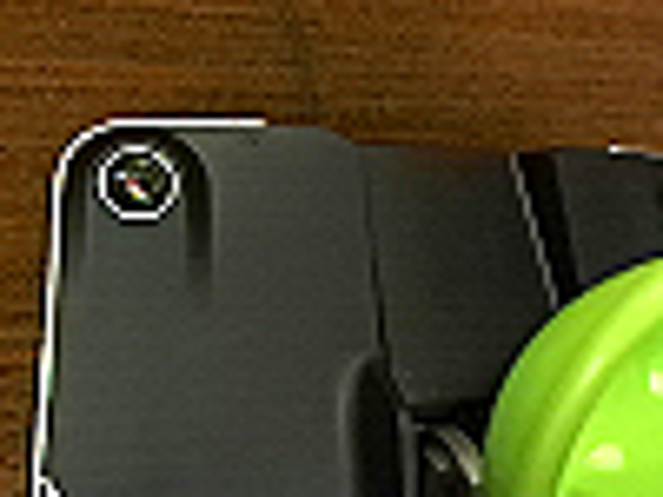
Input: By what amount is the spot at pixel x=96, y=89 deeper than the spot at pixel x=334, y=149? Reply in plain English.
Output: The camera's distance to the spot at pixel x=96, y=89 is greater than its distance to the spot at pixel x=334, y=149 by 254 mm.
Input: By what amount is the spot at pixel x=69, y=115 deeper than the spot at pixel x=228, y=314? Reply in plain English.
Output: The camera's distance to the spot at pixel x=69, y=115 is greater than its distance to the spot at pixel x=228, y=314 by 297 mm.
Input: By what amount is the spot at pixel x=208, y=9 deeper than the spot at pixel x=275, y=381? Reply in plain English.
Output: The camera's distance to the spot at pixel x=208, y=9 is greater than its distance to the spot at pixel x=275, y=381 by 370 mm.
